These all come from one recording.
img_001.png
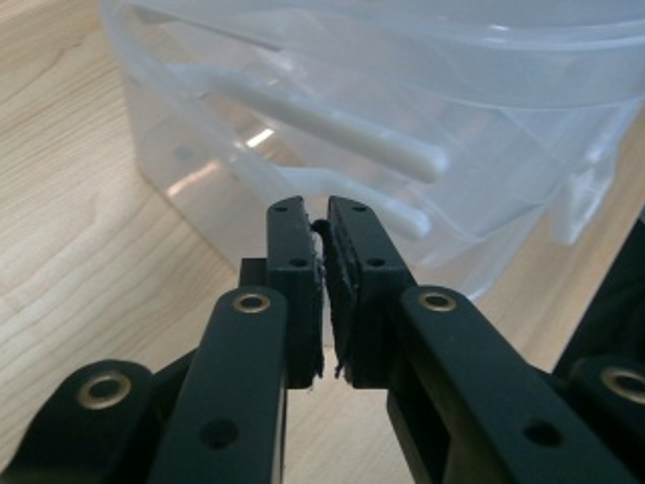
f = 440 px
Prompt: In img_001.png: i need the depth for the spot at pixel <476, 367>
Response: 6.2 centimeters

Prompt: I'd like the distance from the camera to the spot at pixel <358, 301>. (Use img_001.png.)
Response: 8.7 centimeters

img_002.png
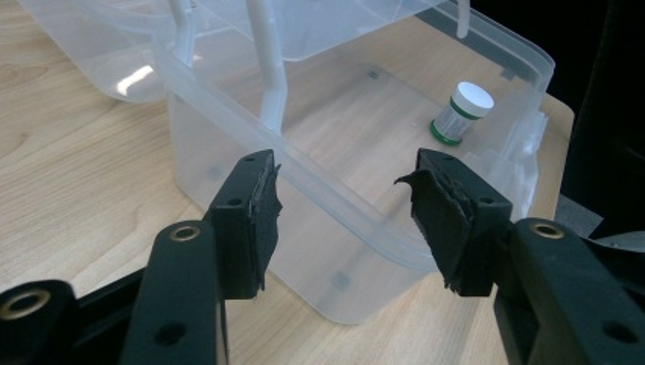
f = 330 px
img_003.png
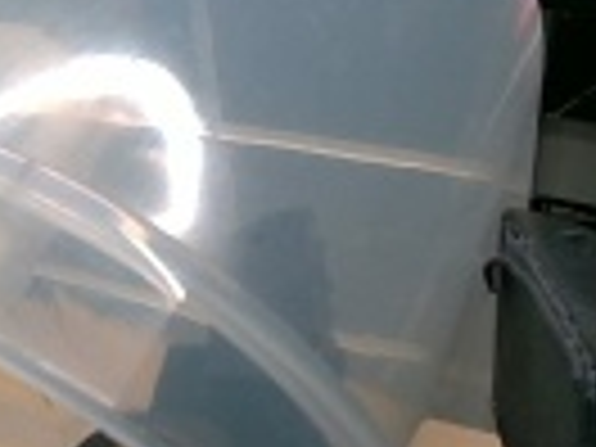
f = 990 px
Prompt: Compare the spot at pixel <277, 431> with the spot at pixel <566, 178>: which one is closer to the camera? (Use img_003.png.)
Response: The spot at pixel <277, 431>

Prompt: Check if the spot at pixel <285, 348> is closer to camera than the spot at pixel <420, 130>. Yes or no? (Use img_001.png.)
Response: Yes

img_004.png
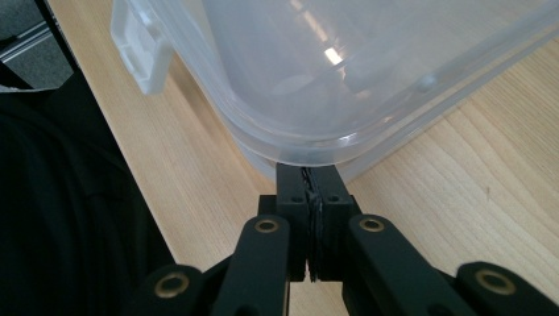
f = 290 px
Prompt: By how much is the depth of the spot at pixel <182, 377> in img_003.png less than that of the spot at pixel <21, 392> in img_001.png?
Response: 11.6 centimeters

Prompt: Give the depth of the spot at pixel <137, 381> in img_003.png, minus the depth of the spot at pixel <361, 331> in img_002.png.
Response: -13.2 centimeters

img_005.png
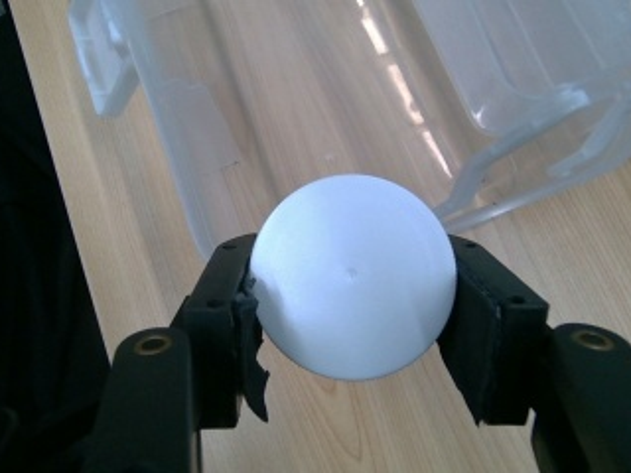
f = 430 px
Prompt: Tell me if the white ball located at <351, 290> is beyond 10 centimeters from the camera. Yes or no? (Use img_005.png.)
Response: No

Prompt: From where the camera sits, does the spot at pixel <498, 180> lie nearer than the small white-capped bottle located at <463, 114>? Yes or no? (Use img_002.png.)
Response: Yes

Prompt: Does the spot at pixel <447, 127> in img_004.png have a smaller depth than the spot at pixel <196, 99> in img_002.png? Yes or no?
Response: No

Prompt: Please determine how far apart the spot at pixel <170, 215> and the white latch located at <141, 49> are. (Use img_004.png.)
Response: 12.4 centimeters

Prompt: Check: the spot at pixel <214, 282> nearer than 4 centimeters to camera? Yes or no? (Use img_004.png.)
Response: No

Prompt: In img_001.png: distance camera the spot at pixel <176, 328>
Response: 22.0 centimeters

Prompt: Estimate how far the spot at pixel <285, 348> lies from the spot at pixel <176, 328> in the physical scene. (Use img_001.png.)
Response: 16.9 centimeters

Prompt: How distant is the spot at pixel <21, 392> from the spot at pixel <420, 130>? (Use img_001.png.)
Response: 28.9 centimeters

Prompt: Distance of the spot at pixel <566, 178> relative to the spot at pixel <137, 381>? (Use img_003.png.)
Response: 173.7 centimeters

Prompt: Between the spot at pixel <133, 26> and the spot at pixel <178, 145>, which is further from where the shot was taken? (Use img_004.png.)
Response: The spot at pixel <178, 145>

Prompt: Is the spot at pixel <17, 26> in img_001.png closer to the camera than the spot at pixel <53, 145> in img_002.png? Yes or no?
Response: No

